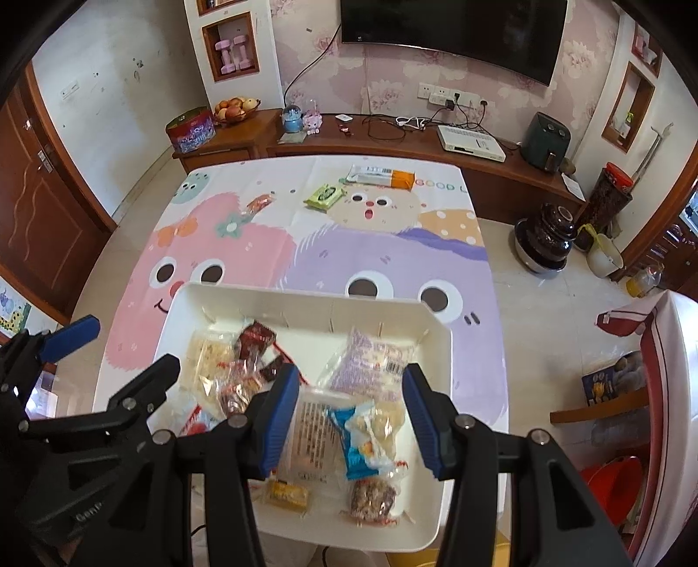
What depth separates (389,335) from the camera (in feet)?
1.07

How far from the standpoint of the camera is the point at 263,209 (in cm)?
45.6

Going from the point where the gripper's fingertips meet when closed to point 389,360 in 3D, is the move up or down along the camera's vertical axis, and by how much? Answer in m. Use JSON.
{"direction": "down", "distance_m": 0.029}

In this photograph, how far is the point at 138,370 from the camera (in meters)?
0.32

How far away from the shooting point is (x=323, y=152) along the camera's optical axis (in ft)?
3.70

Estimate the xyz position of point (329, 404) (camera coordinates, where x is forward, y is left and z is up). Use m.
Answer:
(0.264, 0.022, -0.109)

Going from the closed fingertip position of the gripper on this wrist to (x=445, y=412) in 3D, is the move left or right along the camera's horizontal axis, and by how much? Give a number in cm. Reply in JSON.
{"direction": "right", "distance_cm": 3.2}

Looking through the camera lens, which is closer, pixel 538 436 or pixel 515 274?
pixel 538 436

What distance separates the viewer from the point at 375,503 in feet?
0.71

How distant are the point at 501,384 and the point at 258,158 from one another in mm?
1247

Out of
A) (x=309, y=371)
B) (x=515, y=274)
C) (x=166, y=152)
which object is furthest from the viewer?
(x=166, y=152)

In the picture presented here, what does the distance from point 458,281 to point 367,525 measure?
344 millimetres

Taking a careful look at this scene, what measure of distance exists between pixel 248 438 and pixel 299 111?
1.45 metres

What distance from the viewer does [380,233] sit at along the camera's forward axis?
41.9cm

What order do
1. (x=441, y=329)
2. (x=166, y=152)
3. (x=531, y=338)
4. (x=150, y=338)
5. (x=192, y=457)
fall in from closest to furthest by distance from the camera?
1. (x=192, y=457)
2. (x=441, y=329)
3. (x=150, y=338)
4. (x=531, y=338)
5. (x=166, y=152)

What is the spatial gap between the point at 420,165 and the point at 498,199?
0.96 meters

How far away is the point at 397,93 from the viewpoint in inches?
43.41

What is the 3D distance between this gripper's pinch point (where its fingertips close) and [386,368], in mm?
163

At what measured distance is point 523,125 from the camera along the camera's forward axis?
1.06 metres

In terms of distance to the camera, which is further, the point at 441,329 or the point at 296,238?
the point at 296,238

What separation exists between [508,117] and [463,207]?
4.141ft

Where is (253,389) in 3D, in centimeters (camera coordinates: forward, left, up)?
(28.0, 11.1, -10.1)

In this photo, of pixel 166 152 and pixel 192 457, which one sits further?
pixel 166 152

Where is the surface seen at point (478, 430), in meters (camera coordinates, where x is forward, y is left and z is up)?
(0.070, -0.040, -0.041)

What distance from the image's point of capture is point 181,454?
61mm

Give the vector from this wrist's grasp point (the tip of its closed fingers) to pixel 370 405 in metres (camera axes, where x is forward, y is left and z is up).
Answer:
(0.111, -0.018, -0.063)

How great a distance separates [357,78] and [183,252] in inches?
51.59
